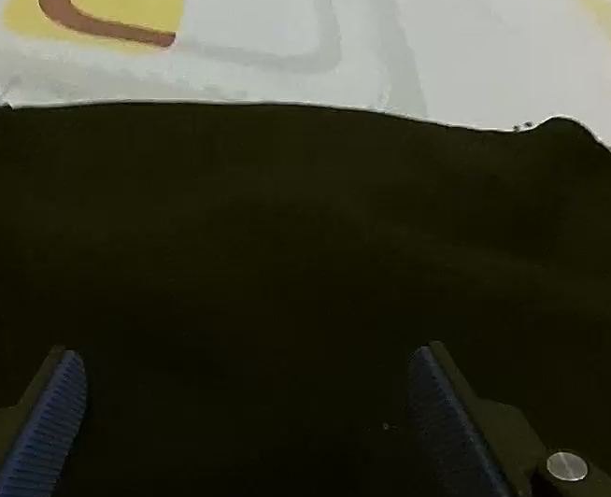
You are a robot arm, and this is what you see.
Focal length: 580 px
[request] Depth to the surface at <553, 325>, please.
[reply] 0.201 metres
[request] Estimate the camera's range to the surface at <594, 19>.
[reply] 0.460 metres
[request] How far would I have to move to get from the surface at <594, 19> to the surface at <454, 206> in a straight line?
[reply] 0.385 metres
[request] Which one is less deep in the scene, the surface at <385, 44> or the surface at <356, 407>?
[reply] the surface at <356, 407>
[request] what is distance of the surface at <484, 361> to the camera
[reply] 0.186 metres
[request] Figure out whether the surface at <454, 206> or the surface at <515, 116> is nearer the camera.
[reply] the surface at <454, 206>
